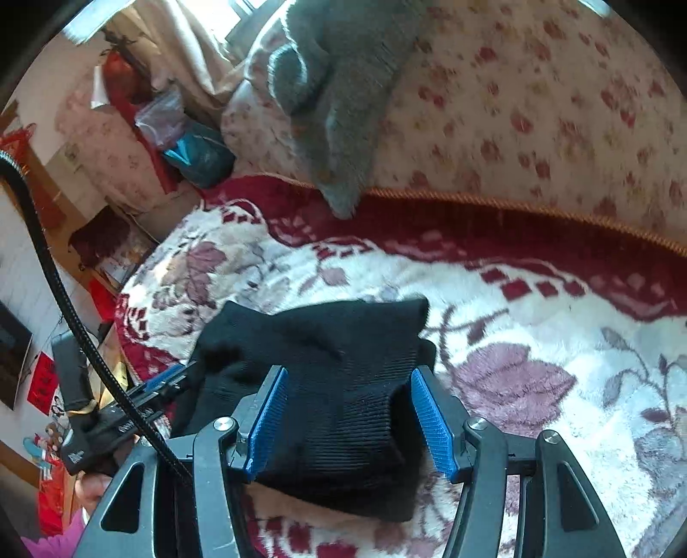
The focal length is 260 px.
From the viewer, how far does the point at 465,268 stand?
0.259m

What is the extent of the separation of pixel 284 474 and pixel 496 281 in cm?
24.1

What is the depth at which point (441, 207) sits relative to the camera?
0.323 metres

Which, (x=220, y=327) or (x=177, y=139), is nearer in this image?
(x=220, y=327)

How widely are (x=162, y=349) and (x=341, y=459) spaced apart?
42.6 centimetres

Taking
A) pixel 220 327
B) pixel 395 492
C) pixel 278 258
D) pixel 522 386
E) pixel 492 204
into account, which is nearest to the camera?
pixel 395 492

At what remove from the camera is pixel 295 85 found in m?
0.336

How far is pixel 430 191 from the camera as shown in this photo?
0.330 m

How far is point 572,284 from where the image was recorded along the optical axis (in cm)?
18.4

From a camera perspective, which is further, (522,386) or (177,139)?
(177,139)

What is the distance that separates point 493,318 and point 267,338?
188 millimetres

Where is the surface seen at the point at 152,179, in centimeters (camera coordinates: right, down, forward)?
(-99.5, -63.9, 97.7)

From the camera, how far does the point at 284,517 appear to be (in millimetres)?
158

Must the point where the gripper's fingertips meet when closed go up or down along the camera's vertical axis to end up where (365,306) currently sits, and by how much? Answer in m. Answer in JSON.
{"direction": "up", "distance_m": 0.034}

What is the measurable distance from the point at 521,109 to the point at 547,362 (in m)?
0.282

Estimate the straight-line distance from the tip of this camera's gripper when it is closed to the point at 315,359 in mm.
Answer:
49

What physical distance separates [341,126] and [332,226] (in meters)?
0.175

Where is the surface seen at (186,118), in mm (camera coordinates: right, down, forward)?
(-561, -649, 628)

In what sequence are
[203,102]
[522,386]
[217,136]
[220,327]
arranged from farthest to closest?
[217,136], [203,102], [220,327], [522,386]

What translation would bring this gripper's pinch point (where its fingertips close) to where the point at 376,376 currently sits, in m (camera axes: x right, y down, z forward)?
(0.016, 0.004, 0.014)

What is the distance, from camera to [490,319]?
0.202m

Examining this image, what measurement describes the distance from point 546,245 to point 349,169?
0.298 meters

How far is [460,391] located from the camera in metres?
0.171

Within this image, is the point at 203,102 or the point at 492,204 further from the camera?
the point at 203,102

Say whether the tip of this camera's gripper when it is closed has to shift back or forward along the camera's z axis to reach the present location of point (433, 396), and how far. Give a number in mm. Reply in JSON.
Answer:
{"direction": "back", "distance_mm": 36}

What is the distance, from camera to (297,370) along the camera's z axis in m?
0.173

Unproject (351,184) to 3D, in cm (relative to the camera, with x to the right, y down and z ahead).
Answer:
(0.8, -18.6, 38.4)
